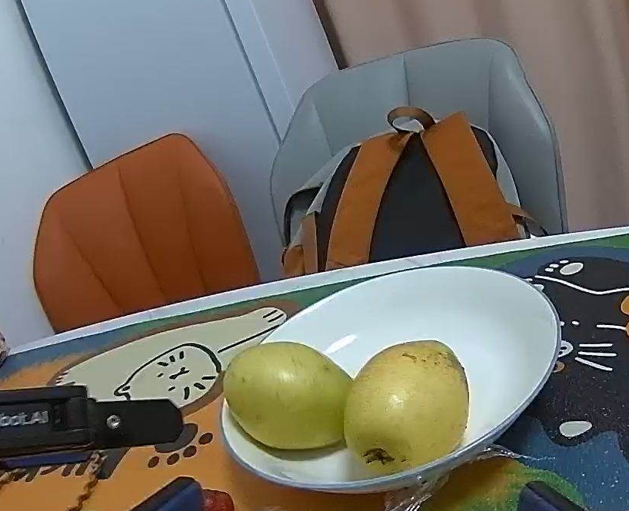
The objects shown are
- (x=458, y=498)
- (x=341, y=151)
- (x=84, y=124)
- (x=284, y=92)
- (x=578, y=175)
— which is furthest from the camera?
(x=578, y=175)

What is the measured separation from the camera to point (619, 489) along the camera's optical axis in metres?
0.224

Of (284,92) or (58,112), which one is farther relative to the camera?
(58,112)

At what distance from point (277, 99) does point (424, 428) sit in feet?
3.278

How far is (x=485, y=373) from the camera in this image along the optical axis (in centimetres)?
32.7

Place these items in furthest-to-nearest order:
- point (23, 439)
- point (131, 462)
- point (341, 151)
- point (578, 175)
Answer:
point (578, 175) → point (341, 151) → point (131, 462) → point (23, 439)

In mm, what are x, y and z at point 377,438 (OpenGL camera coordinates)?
(29, -85, -256)

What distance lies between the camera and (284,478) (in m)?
0.268

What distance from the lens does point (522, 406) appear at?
246mm

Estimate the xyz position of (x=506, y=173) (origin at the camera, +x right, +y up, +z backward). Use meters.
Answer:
(0.256, 0.117, -0.744)

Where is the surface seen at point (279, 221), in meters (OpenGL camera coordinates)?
(-0.059, 0.058, -0.967)

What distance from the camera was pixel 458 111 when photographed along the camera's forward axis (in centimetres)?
84.0

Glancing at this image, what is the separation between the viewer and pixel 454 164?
0.751 m

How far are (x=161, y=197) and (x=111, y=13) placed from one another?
445 mm

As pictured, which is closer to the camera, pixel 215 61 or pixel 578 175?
pixel 215 61

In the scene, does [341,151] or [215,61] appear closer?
[341,151]

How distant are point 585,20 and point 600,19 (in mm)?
40

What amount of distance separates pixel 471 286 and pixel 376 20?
1.279 meters

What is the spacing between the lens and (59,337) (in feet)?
2.444

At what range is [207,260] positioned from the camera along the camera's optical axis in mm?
1185

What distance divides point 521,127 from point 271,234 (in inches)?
25.27

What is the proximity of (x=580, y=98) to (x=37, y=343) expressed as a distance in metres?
1.367

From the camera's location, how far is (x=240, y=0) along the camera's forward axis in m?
1.081
